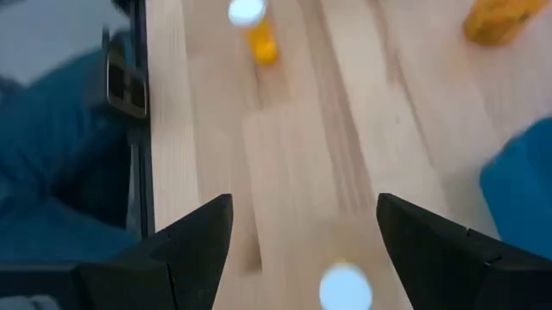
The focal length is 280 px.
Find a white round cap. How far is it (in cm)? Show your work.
Pixel: (346, 288)
Edges: (320, 286), (370, 286)
Size in the image = 370 - 320 = 50 px
Real size ≈ 2.6 cm
Depth = focal length · real size / size in the image = 280 · 2.6 / 50 = 14.6 cm
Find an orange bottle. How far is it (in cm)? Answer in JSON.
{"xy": [498, 17], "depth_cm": 19.3}
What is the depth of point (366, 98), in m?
0.23
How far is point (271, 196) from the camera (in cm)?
22.6
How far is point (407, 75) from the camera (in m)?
0.22
